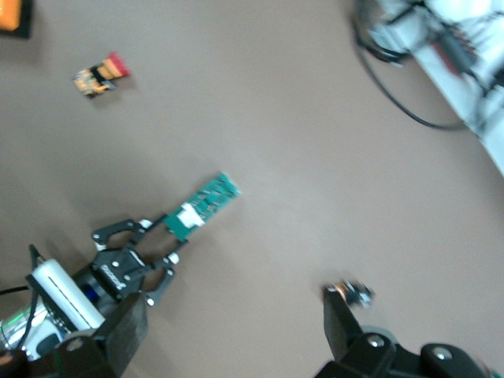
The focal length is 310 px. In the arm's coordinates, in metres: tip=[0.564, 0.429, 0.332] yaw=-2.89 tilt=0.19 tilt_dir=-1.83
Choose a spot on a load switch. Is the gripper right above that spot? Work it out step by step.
Load switch: pixel (201, 206)
Going straight down, the gripper lands at: (227, 236)
Offset right in the image ≈ -0.038 m
Offset up in the image ≈ 0.050 m
Image right, in the arm's axes = (cos(yaw), sin(yaw)) = (cos(-2.89), sin(-2.89)) = (-0.969, -0.249)
Image up, in the arm's axes = (-sin(yaw), cos(yaw)) = (0.249, -0.969)
Move = offset right × image right + offset up × image up = -0.038 × (-0.969, -0.249) + 0.050 × (0.249, -0.969) = (0.049, -0.039) m
Goal = tip + move = (0.564, 0.429) + (0.049, -0.039) = (0.613, 0.390) m
Length of the move = √(0.049² + (-0.039)²) = 0.063 m
Lined up (within 0.02 m)? 0.063 ≥ 0.02, so no
